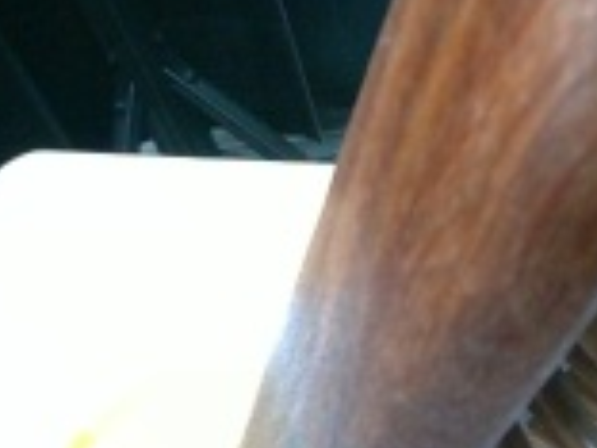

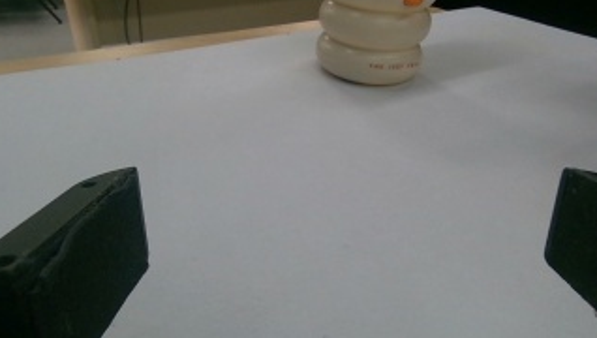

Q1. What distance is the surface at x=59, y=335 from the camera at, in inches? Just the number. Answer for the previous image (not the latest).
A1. 14.5

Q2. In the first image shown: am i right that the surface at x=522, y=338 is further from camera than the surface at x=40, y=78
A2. No

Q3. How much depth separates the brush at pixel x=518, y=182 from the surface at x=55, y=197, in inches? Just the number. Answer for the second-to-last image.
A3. 18.1

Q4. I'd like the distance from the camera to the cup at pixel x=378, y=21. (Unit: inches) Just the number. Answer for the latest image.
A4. 13.6

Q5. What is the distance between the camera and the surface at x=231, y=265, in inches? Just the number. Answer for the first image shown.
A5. 14.5

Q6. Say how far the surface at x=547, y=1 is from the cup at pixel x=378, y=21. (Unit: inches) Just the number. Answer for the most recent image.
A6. 24.3

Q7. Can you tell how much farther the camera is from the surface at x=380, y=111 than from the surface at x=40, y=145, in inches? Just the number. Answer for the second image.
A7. 2.9

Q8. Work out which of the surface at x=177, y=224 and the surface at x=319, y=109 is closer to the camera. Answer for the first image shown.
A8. surface at x=177, y=224

